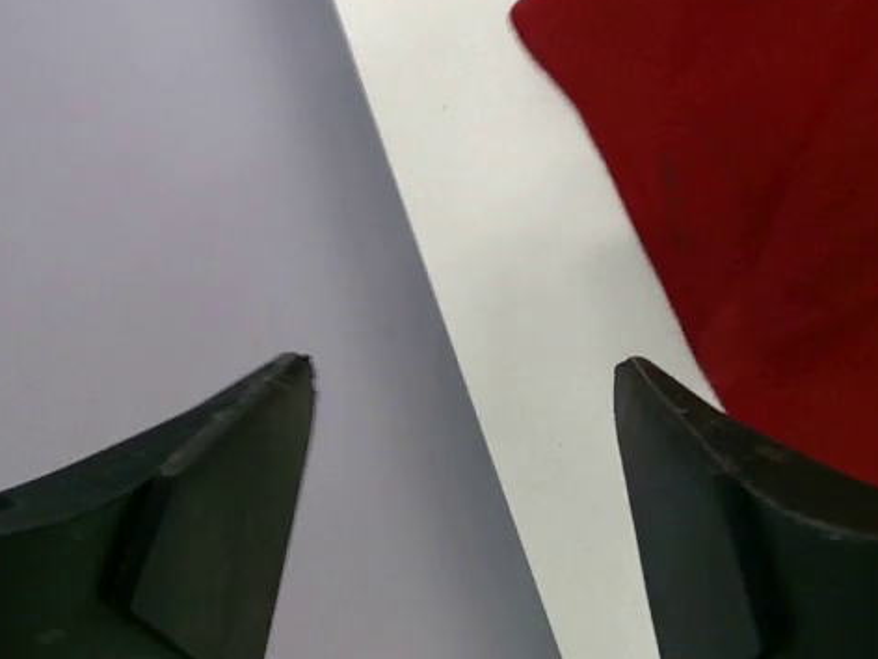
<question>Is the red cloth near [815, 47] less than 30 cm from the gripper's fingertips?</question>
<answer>Yes.</answer>
